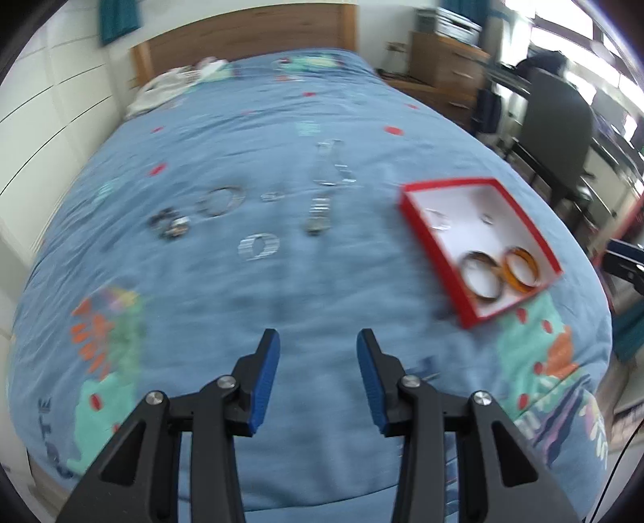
How much larger is the depth of the point at (236, 328) than that of the point at (395, 443)?
Options: 6.5 cm | 17.9 cm | 10.7 cm | 29.7 cm
6.5 cm
depth of the point at (156, 121)
Options: 34.4 cm | 68.9 cm
68.9 cm
Along the viewing direction, how far away is the point at (320, 205)?
Options: 33.6 cm | 12.4 cm | 55.5 cm | 20.4 cm
33.6 cm
Estimate depth: the point at (317, 396).
Options: 20.6 cm | 6.9 cm | 11.9 cm
20.6 cm
Which is closer: the point at (492, 317), the point at (315, 448)?
Options: the point at (315, 448) | the point at (492, 317)
the point at (315, 448)
